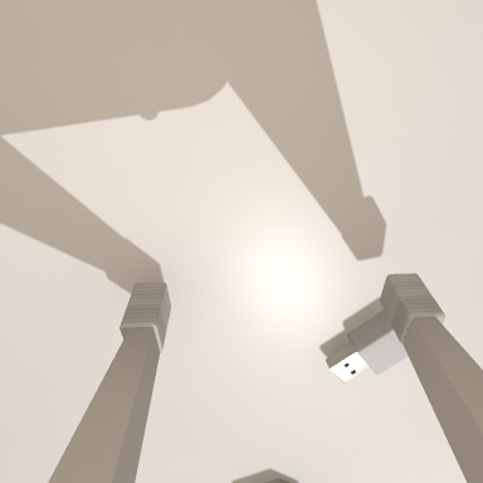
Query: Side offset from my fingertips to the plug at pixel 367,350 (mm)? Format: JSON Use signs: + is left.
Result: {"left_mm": -34}
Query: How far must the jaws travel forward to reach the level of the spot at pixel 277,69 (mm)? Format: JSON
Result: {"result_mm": 17}
